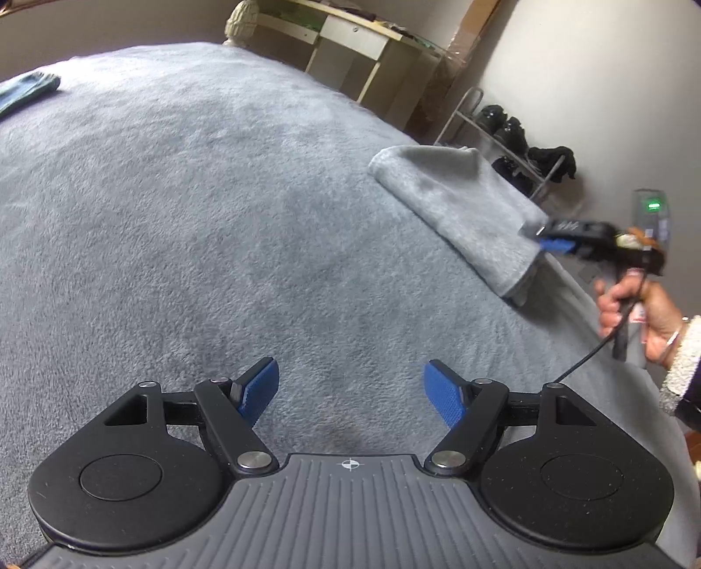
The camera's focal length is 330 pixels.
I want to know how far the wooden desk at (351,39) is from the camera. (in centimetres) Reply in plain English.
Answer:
Looks like 94.2 centimetres.
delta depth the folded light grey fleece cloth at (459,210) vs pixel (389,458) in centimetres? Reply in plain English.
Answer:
About 28.4 centimetres further away.
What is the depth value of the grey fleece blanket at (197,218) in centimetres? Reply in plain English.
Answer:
Maybe 21.1 centimetres.
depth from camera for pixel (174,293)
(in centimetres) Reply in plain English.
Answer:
Its depth is about 16.8 centimetres.
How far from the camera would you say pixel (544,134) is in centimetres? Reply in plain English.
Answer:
About 113.0 centimetres from the camera.
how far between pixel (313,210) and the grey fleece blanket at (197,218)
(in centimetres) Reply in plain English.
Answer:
That's roughly 9.6 centimetres.
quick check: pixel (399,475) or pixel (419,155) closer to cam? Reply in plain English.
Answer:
Looks like pixel (399,475).
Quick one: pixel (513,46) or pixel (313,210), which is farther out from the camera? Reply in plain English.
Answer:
Pixel (513,46) is further away.
